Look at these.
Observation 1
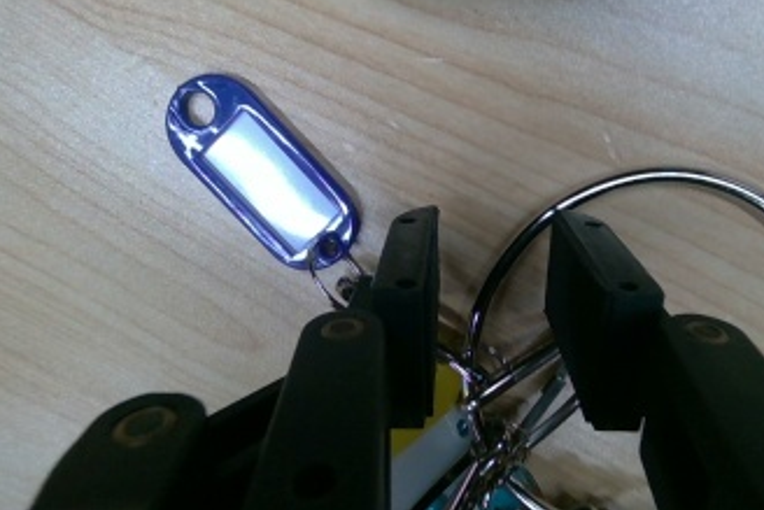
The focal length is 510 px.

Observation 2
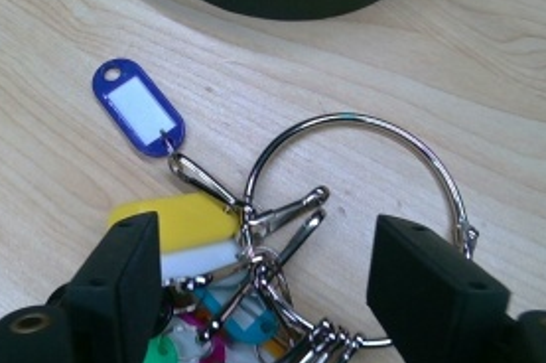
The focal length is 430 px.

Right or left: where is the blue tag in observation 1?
left
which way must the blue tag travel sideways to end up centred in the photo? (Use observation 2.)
right
